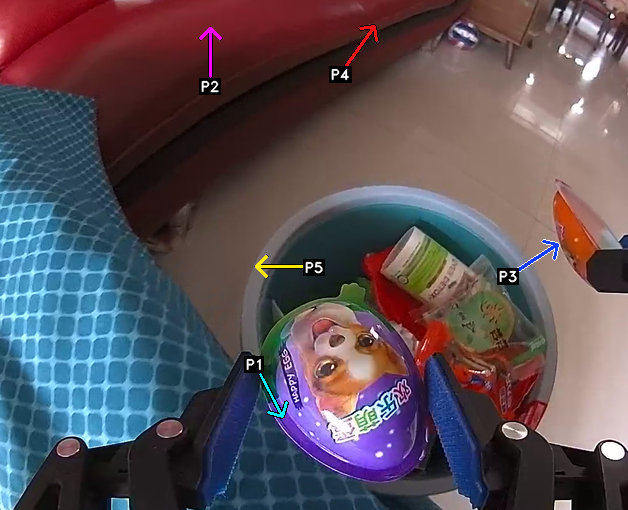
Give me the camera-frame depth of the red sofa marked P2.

approximately 50.1 centimeters

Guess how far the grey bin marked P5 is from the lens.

approximately 23.9 centimeters

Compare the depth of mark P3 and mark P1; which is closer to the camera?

mark P1

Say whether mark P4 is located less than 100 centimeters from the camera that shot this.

yes

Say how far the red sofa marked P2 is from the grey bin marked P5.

approximately 49.1 centimeters

